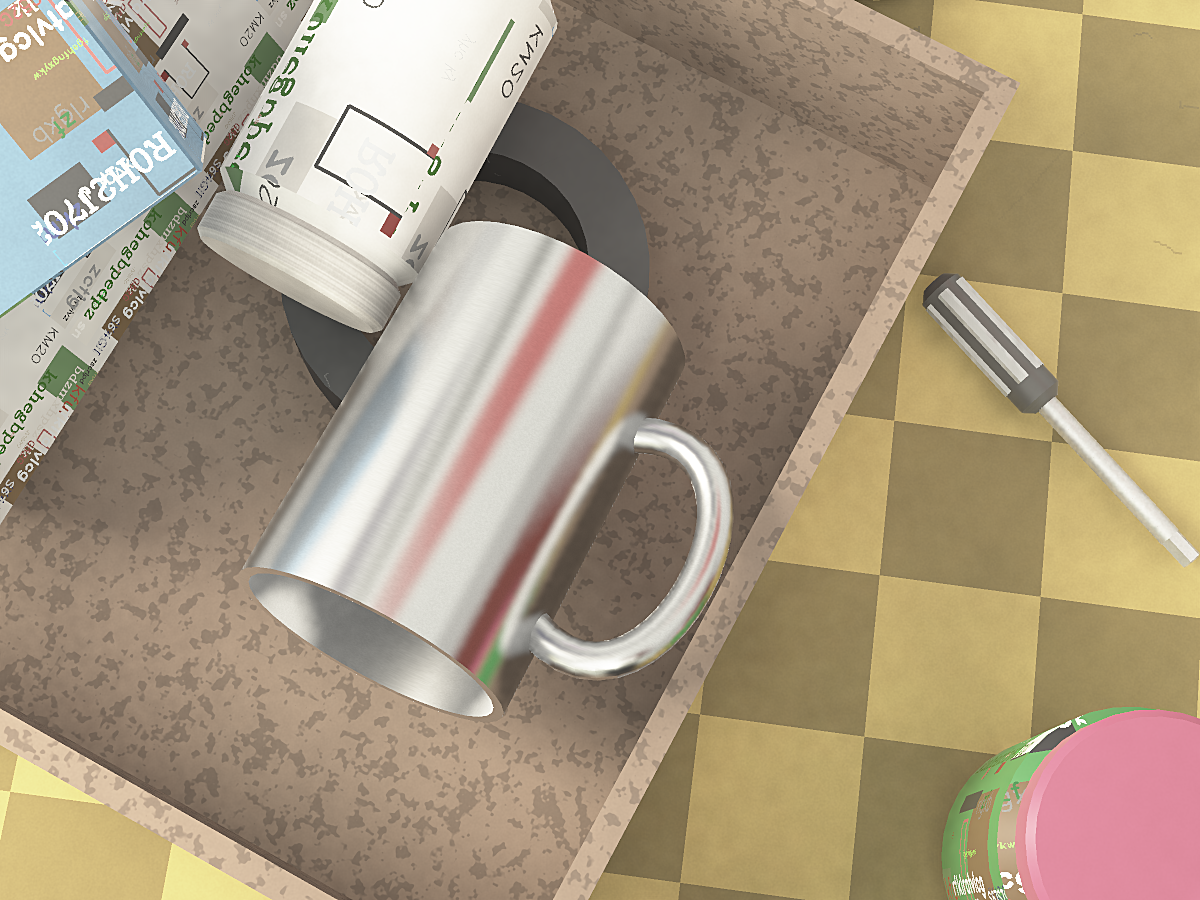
breadth of the mug at (487, 479) = 109 millimetres
the jar at (370, 145) / the screwdriver at (1038, 395) distance = 221 millimetres
lens-to-screwdriver at (1038, 395) distance = 586 millimetres
the jar at (370, 145) distance from lens = 517 millimetres
